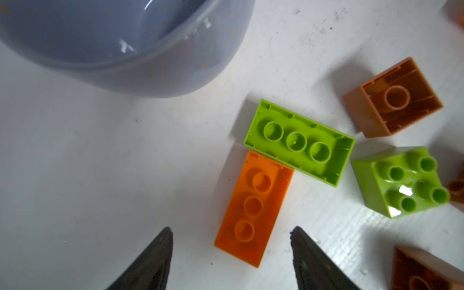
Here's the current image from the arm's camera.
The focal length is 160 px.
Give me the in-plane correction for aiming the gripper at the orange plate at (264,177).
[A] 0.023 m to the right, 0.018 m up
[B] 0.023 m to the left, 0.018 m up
[A] 0.023 m to the right, 0.018 m up
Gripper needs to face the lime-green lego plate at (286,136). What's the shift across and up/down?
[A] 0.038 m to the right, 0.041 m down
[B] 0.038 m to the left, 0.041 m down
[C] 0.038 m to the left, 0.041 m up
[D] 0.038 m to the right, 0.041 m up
[D] 0.038 m to the right, 0.041 m up
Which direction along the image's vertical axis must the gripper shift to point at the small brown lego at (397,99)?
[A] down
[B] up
[B] up
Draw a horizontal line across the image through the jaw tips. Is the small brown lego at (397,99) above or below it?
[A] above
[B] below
[A] above
